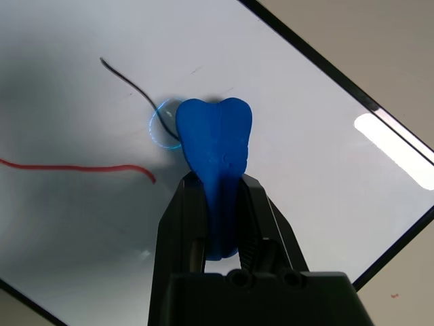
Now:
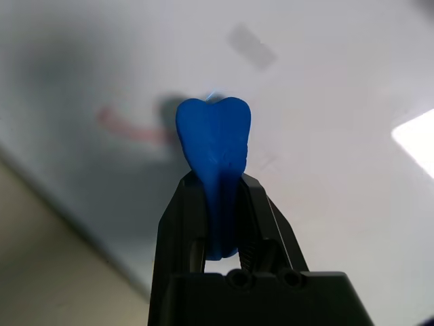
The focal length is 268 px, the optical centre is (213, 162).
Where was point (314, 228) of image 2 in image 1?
hidden
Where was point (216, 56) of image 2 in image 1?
[114, 103]
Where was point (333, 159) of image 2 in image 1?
hidden
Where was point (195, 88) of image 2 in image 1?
[99, 133]
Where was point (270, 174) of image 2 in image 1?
hidden
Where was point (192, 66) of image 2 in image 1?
[93, 113]
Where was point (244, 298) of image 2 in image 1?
on the gripper
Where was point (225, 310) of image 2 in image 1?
on the gripper
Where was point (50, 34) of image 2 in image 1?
out of view
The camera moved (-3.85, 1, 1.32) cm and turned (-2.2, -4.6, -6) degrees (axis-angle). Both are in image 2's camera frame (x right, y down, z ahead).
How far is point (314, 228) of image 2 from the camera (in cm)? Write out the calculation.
Match in image 1: hidden, so can't triangulate
Estimated depth ≈ 14.6 cm
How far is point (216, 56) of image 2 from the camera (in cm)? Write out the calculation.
Match in image 1: (114, 103)
Lens distortion: small
Without the rotation = (114, 103) rotated by (2.2, 4.6, 6) degrees = (144, 85)
Shift in x = 144 − 216 = -72 px
Pixels from centre = 144 − 213 = -69 px
Depth = (focal length × move right − pixels from centre × move ahead) ÷ shift = (268 × (-3.85) − (-69) × 1.32) ÷ (-72) = (-1031.8 − (-91.08)) ÷ (-72) = -940.72 ÷ (-72) = 13.1 cm
